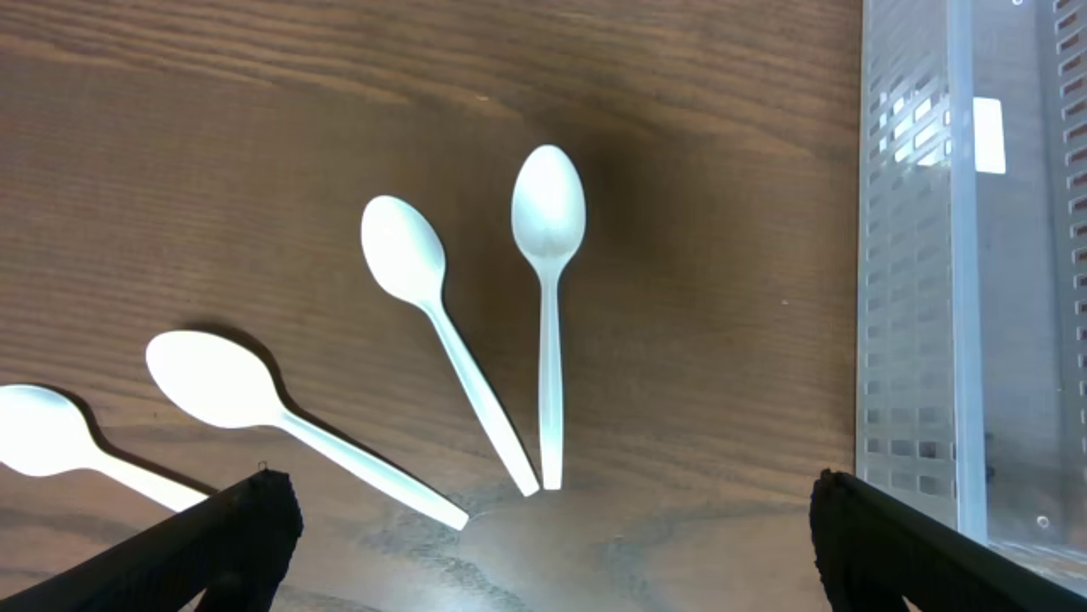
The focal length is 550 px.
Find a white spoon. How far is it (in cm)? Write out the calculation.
Pixel: (549, 198)
Edge pixels: (548, 145), (548, 488)
Size in the image = 488 - 145 = 343 px
Actual size ≈ 17.0 cm
Depth = focal length * actual size / size in the image = 550 * 17.0 / 343 = 27.3 cm
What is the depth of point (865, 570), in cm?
7.9
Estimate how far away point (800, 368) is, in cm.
27.6
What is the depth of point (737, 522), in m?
0.26
